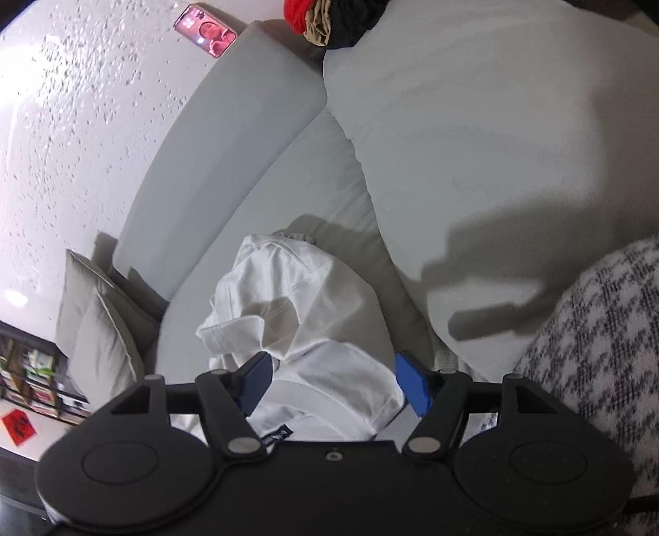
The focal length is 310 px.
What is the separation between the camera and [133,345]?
0.81m

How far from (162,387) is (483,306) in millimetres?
163

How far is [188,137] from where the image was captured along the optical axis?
0.57m

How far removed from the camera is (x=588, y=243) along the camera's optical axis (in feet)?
0.35

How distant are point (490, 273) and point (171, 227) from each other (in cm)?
78.0

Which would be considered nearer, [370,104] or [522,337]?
[522,337]

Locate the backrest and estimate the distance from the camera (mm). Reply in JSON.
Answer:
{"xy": [231, 144], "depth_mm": 571}

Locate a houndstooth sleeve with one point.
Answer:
[597,330]

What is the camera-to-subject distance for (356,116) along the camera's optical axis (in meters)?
0.34

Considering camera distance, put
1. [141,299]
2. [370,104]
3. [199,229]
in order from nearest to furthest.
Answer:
[370,104]
[199,229]
[141,299]

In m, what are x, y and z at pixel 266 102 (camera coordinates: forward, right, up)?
(0.515, -0.142, 0.362)

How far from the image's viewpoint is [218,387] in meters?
0.08

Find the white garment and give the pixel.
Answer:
(304, 330)

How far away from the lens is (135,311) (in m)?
0.88

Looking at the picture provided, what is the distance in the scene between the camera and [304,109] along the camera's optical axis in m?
0.52

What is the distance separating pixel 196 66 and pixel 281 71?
0.843ft

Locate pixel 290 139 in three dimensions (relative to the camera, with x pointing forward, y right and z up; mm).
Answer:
(556, -95, 291)

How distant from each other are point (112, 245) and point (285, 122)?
2.729ft

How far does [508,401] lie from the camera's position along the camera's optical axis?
0.234ft
